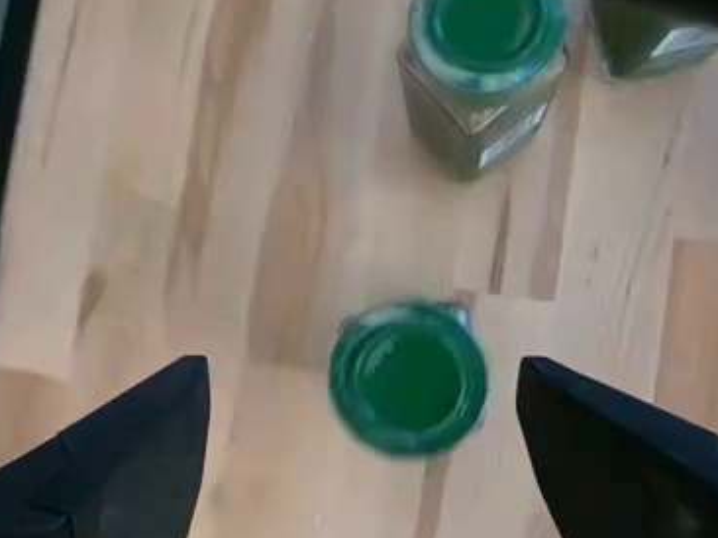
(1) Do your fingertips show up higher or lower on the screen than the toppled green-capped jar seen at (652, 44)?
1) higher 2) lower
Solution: 2
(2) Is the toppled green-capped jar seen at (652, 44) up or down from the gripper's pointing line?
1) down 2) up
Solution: 2
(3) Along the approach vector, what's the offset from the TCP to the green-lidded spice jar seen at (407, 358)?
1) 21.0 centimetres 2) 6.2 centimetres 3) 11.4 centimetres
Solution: 2
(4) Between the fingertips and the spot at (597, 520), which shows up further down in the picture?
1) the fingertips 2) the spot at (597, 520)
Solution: 2
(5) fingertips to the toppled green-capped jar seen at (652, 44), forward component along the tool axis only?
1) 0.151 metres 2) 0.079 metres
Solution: 1
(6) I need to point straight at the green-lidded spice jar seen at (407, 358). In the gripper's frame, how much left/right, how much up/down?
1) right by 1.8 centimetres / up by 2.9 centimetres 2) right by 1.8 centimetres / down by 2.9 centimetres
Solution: 2
